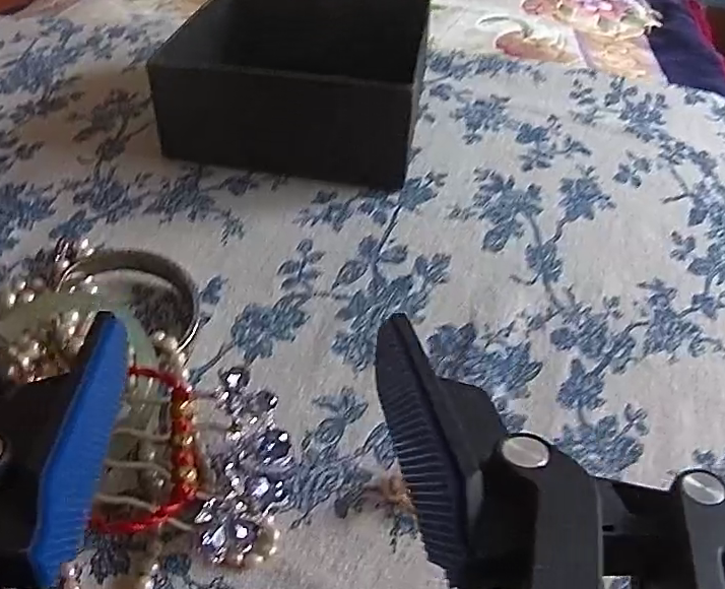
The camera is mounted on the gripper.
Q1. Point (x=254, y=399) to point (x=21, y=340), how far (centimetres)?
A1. Roughly 8.8 centimetres

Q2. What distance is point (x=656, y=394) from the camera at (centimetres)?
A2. Roughly 22.2 centimetres

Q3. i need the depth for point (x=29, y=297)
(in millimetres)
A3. Roughly 217 millimetres

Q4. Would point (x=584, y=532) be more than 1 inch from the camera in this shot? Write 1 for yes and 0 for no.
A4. 1

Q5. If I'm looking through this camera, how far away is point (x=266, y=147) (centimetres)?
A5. Roughly 29.0 centimetres

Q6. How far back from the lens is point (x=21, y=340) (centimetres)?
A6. Roughly 20.4 centimetres

